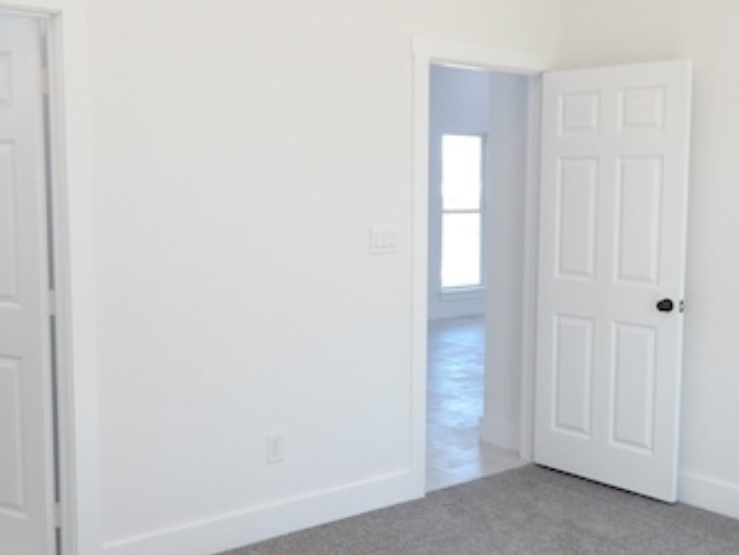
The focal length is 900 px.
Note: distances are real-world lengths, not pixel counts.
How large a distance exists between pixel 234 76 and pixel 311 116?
0.39 meters

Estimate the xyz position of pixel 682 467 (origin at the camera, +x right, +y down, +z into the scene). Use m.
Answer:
(1.47, 0.89, 4.24)

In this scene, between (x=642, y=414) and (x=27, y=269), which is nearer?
(x=27, y=269)

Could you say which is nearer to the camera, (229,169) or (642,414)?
(229,169)

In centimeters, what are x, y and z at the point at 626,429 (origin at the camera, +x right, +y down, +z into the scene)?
(123, 73, 432)

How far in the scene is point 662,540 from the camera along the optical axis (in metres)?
3.77

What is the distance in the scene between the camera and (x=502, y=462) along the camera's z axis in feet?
15.8

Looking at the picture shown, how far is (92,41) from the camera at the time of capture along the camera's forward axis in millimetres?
3176

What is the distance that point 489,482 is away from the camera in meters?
4.50

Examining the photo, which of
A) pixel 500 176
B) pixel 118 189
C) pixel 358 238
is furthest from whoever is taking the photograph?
pixel 500 176

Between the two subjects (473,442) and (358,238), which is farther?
(473,442)

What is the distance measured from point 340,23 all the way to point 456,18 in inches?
26.6

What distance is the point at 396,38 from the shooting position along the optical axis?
158 inches

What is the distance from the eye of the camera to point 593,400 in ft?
14.6

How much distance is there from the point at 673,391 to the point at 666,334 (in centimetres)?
27

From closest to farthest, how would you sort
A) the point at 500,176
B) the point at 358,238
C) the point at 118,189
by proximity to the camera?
the point at 118,189 < the point at 358,238 < the point at 500,176

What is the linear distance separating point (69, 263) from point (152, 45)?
33.5 inches

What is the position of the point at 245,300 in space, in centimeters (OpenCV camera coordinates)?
(-50, 9, 365)

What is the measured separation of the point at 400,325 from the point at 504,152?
4.48ft

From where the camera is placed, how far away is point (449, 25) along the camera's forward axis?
13.8 ft

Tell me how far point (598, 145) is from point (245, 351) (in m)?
1.96

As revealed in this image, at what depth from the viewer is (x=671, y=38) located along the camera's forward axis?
13.7 feet

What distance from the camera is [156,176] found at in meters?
3.36
